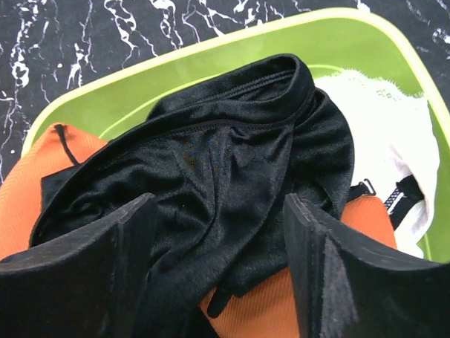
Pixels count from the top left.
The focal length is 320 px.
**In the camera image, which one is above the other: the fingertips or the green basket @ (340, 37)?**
The green basket @ (340, 37)

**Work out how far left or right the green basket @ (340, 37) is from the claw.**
Right: 9.4 centimeters

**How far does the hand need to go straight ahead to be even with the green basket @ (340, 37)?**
15.9 centimeters

